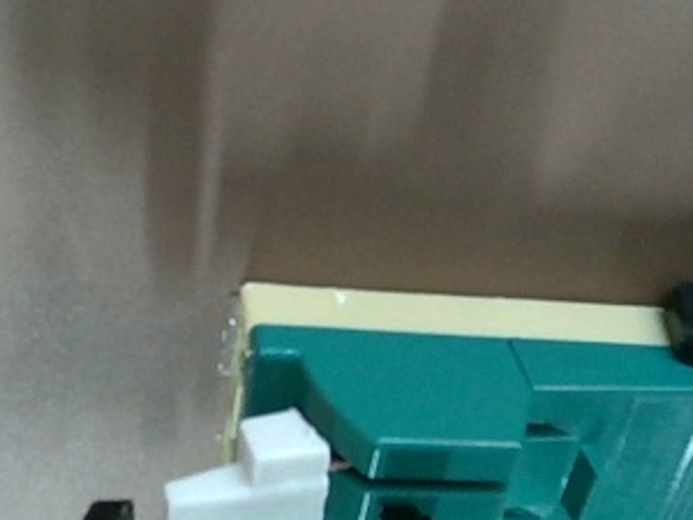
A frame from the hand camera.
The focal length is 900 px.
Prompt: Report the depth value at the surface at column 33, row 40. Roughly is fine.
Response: 15 cm

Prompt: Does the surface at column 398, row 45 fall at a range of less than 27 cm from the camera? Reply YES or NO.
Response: YES

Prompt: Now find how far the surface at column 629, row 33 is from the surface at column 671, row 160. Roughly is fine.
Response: 3 cm

